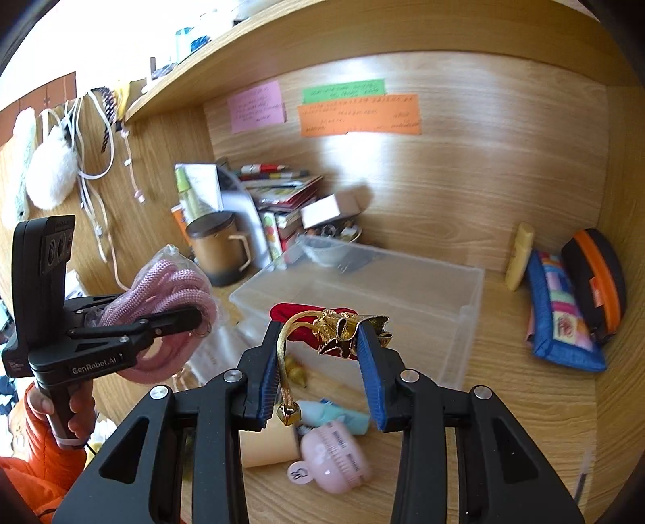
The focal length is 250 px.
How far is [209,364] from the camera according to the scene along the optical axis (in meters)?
0.24

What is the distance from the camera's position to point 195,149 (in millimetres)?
479

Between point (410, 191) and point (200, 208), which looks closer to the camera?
point (410, 191)

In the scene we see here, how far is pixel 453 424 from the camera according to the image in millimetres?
62

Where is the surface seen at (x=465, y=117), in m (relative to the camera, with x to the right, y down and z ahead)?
(0.204, -0.210, 0.254)

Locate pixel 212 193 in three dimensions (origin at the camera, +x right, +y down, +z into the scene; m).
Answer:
(-0.159, -0.112, 0.340)

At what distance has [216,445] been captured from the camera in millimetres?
47

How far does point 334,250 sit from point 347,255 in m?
0.02

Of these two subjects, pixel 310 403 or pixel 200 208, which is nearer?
pixel 310 403

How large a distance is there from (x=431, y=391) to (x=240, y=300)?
0.24 meters

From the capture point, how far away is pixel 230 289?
1.371 ft

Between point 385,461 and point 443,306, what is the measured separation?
20.7 cm

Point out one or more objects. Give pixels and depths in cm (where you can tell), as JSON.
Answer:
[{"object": "blue pouch", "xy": [560, 310]}, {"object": "bin", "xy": [463, 322], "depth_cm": 26.2}, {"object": "pink round fan", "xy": [336, 455], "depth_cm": 13.3}]

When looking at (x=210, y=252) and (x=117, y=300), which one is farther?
(x=210, y=252)

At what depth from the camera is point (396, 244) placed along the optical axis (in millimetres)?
427

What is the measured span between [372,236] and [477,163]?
0.23 meters

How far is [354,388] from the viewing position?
0.24 metres

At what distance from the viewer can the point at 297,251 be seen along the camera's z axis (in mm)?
403
